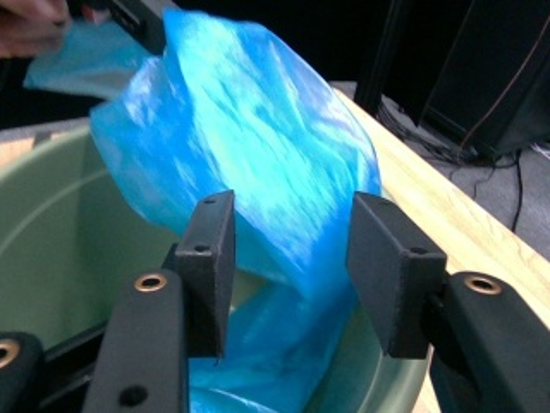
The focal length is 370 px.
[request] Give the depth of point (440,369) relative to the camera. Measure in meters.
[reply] 0.070 meters
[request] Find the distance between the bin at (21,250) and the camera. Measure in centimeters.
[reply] 19.3 centimeters
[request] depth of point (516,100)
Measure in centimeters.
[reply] 135.8 centimeters
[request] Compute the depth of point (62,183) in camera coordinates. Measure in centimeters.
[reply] 21.1 centimeters
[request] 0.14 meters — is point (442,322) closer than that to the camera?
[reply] yes
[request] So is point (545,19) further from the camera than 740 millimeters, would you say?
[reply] yes
